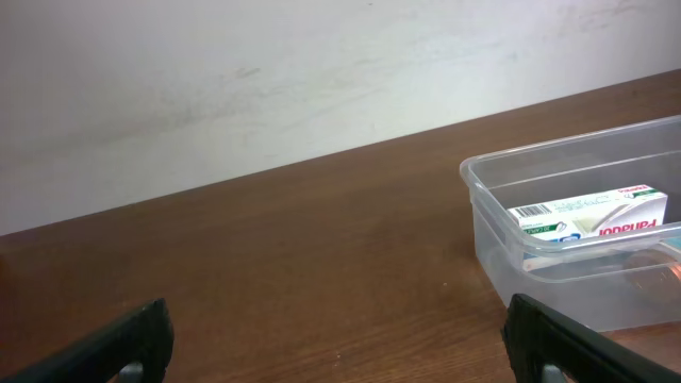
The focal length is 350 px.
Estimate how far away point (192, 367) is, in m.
0.292
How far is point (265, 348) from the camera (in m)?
0.295
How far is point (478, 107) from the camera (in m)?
0.632
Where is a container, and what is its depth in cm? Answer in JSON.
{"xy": [615, 290], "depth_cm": 22.2}
